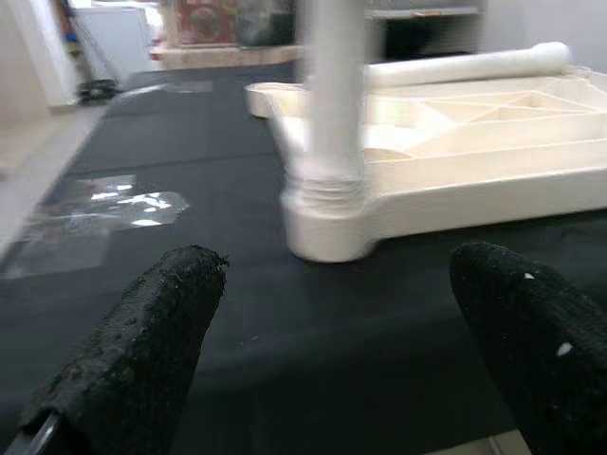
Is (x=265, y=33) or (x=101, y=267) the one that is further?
(x=265, y=33)

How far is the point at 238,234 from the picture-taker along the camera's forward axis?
0.935 feet

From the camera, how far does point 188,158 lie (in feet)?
1.351

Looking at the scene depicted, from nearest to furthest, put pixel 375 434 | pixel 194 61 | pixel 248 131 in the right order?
pixel 375 434 < pixel 248 131 < pixel 194 61

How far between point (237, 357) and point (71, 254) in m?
0.157

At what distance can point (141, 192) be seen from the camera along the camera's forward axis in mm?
346

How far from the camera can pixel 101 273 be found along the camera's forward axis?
0.249 m

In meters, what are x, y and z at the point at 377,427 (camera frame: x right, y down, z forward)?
(0.039, 0.112, 0.216)

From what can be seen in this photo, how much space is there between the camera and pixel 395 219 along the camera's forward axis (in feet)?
0.822

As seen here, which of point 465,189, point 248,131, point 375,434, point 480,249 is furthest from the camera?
point 248,131

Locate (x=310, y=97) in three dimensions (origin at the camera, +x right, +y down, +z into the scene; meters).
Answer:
(0.002, -0.070, 0.201)

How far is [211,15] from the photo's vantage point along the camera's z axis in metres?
1.111

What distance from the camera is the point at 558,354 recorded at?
62 millimetres

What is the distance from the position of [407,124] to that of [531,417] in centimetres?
40.8

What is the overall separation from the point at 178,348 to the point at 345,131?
15.6cm

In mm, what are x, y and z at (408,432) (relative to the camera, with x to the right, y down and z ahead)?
(59, 118, 223)

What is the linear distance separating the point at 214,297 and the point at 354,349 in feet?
0.407

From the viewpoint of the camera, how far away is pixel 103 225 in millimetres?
299

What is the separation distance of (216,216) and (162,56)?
0.999 meters

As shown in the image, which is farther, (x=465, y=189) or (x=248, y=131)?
(x=248, y=131)

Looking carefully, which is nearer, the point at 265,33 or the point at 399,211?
the point at 399,211

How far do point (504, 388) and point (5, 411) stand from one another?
0.681 feet

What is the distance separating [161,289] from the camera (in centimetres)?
7.2
